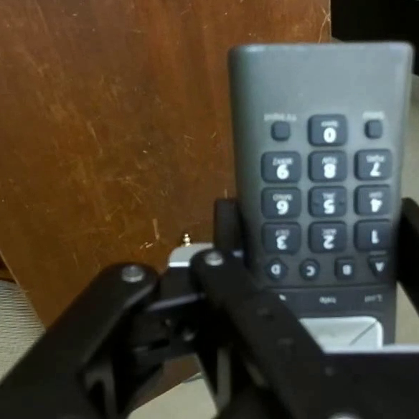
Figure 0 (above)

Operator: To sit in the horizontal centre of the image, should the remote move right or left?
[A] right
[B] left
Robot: B
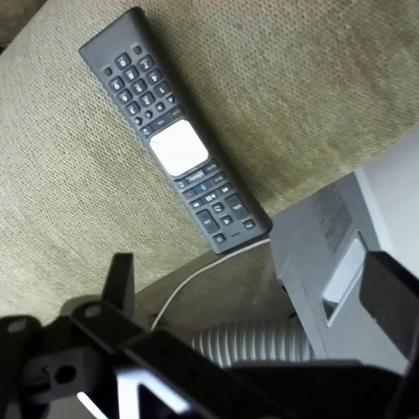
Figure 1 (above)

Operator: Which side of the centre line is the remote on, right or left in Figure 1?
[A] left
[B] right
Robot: A
